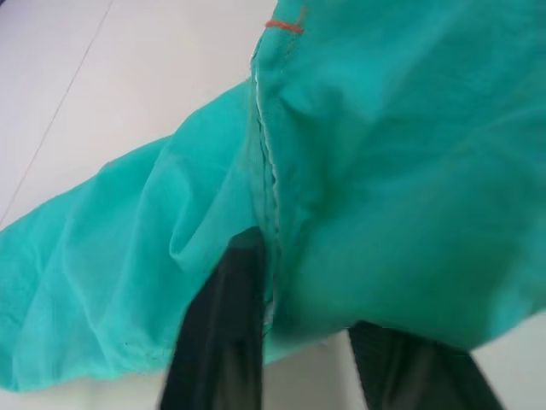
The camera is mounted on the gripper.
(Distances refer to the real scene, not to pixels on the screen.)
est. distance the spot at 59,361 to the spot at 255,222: 11.4 centimeters
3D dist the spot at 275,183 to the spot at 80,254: 10.4 centimeters
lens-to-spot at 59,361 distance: 13.9 centimeters
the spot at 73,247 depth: 14.7 centimeters
